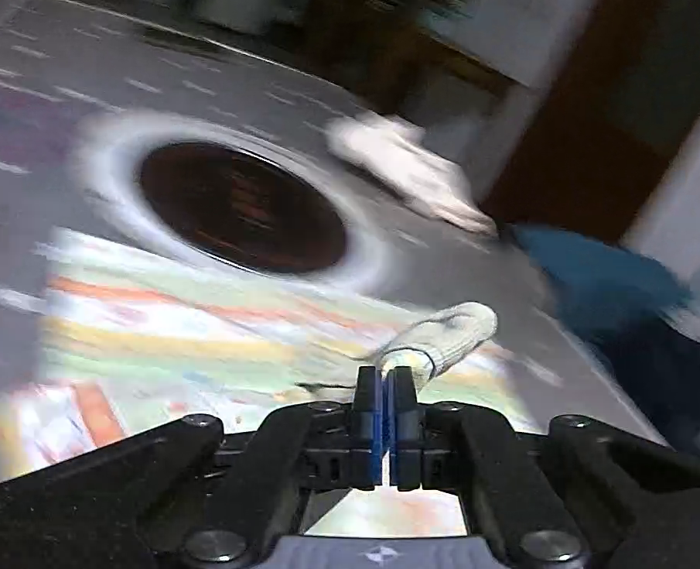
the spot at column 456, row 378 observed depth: 421 mm
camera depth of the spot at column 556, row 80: 2336 mm
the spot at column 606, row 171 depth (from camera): 2213 mm
